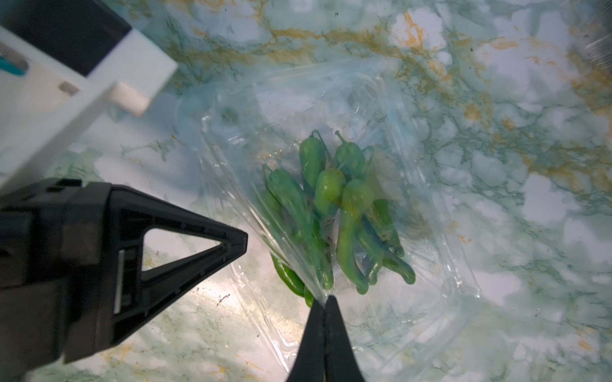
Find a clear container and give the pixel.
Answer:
(380, 99)

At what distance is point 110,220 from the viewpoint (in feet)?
0.314

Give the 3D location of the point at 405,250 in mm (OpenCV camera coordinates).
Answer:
(83, 55, 200)

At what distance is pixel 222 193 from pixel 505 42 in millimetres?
297

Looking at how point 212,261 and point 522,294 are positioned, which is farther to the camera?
point 522,294

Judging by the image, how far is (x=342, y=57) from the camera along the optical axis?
199 mm

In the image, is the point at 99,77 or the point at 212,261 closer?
the point at 99,77

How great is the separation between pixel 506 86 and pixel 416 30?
0.098m

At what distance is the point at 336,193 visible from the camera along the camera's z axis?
0.521 ft

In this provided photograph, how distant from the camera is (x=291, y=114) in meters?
0.197

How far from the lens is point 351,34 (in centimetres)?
19.9

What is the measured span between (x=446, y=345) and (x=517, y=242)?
113mm

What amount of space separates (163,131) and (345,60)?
17.9 cm

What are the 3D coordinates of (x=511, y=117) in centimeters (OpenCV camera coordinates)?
(18.5, -6.1, 20.2)

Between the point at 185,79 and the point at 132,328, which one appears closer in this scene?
the point at 132,328

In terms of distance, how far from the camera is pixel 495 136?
0.202 metres

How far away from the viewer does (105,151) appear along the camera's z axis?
0.195 m

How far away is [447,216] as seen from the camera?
20.1 centimetres
